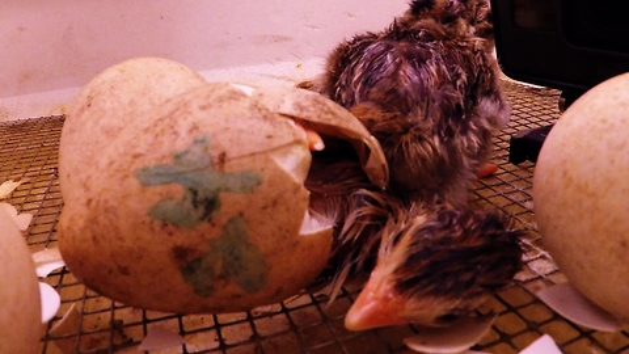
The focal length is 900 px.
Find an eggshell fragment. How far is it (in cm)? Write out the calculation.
Pixel: (329, 125)
Edge pixels: (258, 89), (388, 168)
Apparent size = √((388 - 258)² + (168 - 89)²) = 152 px
Actual size ≈ 3.0 cm
Distance from the camera = focal length × actual size / apparent size = 900 × 3.0 / 152 = 17.8 cm
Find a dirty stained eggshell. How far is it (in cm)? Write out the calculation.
Pixel: (201, 196)
Edge pixels: (59, 232), (381, 154)
Apparent size = √((381 - 59)² + (232 - 154)²) = 331 px
Actual size ≈ 6.1 cm
Distance from the camera = focal length × actual size / apparent size = 900 × 6.1 / 331 = 16.6 cm
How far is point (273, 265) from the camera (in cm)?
16.6
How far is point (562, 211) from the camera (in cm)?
17.7
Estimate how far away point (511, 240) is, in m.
0.175
